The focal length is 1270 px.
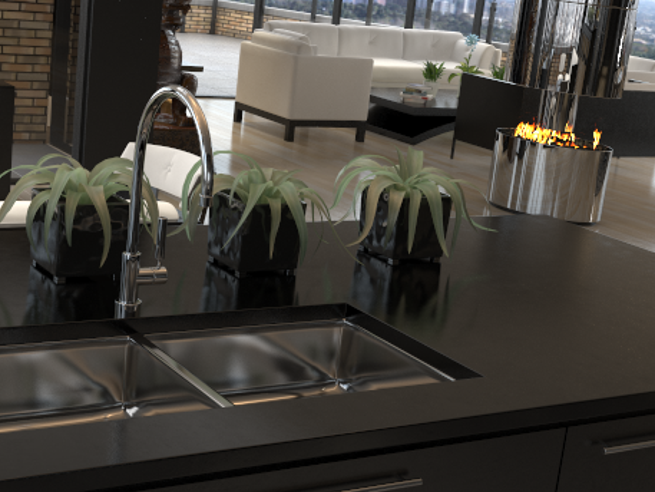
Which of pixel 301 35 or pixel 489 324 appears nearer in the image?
pixel 489 324

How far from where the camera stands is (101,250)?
7.87 ft

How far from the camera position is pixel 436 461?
6.25ft

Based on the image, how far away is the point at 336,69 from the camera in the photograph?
11.1 m

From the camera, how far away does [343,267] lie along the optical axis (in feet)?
8.89

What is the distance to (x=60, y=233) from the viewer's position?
2.34 m

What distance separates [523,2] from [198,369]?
22.8ft

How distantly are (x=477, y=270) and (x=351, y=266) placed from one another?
0.97 feet

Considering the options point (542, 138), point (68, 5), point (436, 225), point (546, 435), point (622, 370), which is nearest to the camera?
point (546, 435)

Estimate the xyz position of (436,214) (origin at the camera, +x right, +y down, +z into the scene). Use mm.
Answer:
(235, -68, 2753)

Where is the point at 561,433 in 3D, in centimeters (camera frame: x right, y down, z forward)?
(37, 30, 204)

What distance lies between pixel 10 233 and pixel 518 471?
1244mm

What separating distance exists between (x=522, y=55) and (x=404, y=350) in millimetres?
6801

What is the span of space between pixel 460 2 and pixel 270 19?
2534 millimetres

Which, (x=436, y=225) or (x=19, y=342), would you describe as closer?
(x=19, y=342)

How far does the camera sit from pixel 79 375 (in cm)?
217

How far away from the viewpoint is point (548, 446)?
6.66 feet

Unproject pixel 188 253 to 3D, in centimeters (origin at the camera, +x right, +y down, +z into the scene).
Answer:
(-30, 2, 268)

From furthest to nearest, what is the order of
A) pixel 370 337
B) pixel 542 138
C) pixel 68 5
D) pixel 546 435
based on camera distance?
pixel 542 138 → pixel 68 5 → pixel 370 337 → pixel 546 435

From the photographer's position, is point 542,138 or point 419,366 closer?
point 419,366

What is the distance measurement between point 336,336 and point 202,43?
10936mm

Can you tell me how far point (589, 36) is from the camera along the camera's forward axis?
8.50 metres

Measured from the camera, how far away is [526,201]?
350 inches
